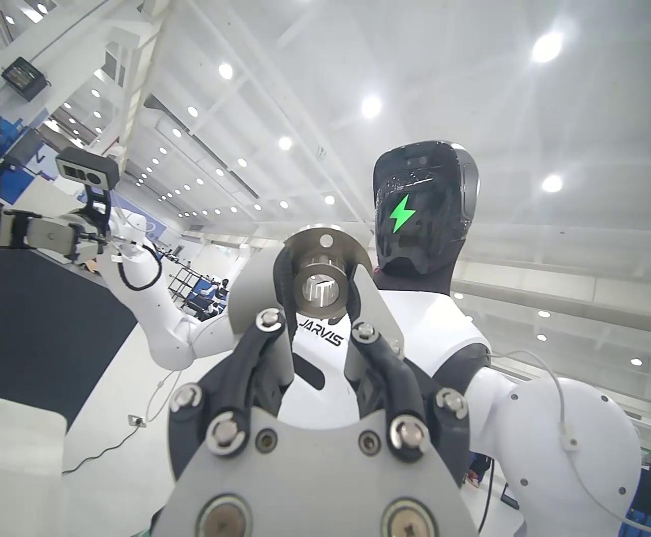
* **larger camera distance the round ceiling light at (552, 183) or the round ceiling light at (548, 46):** the round ceiling light at (552, 183)
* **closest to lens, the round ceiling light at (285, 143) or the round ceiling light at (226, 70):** the round ceiling light at (226, 70)
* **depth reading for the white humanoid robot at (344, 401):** 25.1 cm
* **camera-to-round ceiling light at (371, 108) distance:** 421.6 cm
